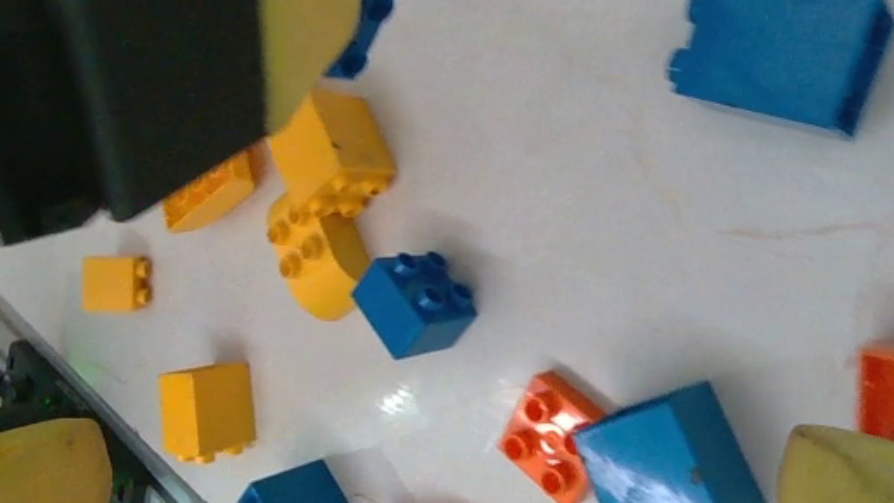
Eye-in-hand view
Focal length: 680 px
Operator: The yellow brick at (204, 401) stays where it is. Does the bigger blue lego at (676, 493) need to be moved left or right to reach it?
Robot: left
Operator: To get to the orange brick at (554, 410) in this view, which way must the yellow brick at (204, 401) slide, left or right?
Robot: right
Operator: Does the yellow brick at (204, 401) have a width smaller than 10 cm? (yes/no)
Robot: yes
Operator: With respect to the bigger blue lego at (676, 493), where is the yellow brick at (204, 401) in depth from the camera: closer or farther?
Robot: farther
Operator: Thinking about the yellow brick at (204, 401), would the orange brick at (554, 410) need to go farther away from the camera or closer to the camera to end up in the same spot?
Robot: farther
